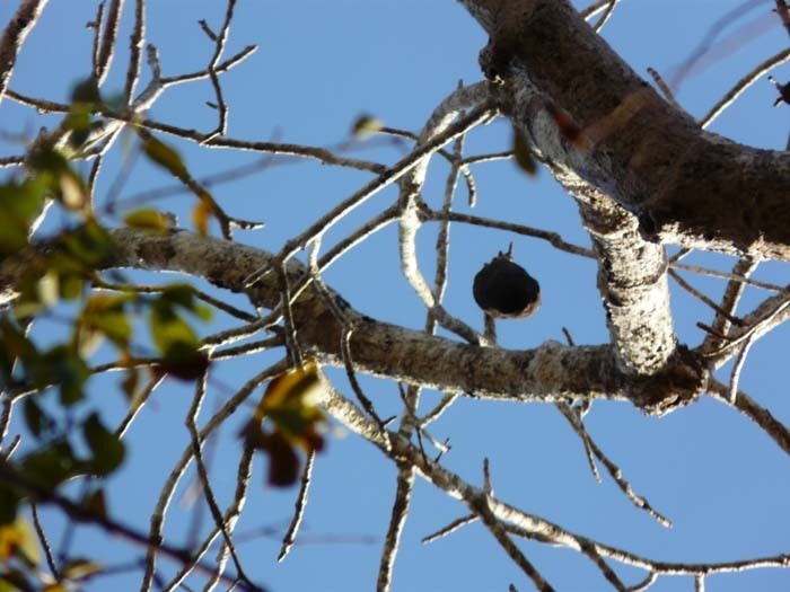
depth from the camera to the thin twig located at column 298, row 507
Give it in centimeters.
132.4

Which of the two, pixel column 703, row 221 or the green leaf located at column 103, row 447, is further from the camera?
pixel column 703, row 221

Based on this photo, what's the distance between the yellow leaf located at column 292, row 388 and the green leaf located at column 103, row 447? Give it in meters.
0.124

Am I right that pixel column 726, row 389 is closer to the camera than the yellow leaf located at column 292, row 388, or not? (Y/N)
N

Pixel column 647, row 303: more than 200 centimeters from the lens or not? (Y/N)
N

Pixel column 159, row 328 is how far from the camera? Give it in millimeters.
828

